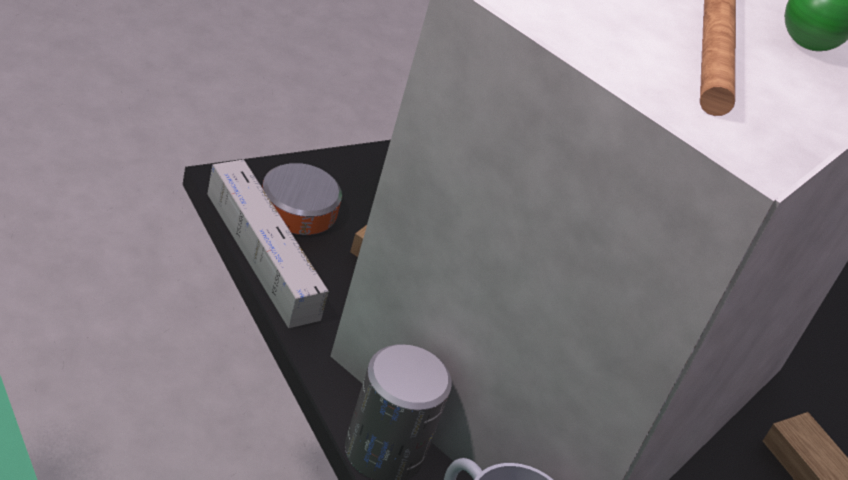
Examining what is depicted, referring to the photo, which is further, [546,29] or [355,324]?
[355,324]

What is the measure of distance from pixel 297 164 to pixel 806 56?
0.59 meters

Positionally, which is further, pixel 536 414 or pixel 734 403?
pixel 734 403

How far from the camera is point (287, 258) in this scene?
4.251 ft

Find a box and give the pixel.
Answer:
(267, 244)

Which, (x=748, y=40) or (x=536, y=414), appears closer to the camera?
(x=748, y=40)

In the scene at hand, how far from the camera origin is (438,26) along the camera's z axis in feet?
3.32

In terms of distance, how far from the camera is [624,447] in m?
1.06

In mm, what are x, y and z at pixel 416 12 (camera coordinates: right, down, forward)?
(-18, -551, 3175)

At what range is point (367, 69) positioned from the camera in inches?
116.00

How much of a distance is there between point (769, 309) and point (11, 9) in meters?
2.12

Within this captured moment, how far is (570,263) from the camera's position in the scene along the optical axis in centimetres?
102.0

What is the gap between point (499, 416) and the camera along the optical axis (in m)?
1.15

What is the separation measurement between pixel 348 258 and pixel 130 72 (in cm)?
149.9

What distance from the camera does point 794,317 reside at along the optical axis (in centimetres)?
125.8

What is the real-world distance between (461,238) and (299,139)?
65.00 inches

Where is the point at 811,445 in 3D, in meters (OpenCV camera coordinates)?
(0.384, 0.203, 1.298)

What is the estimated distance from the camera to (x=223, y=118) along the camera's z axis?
2.69 metres
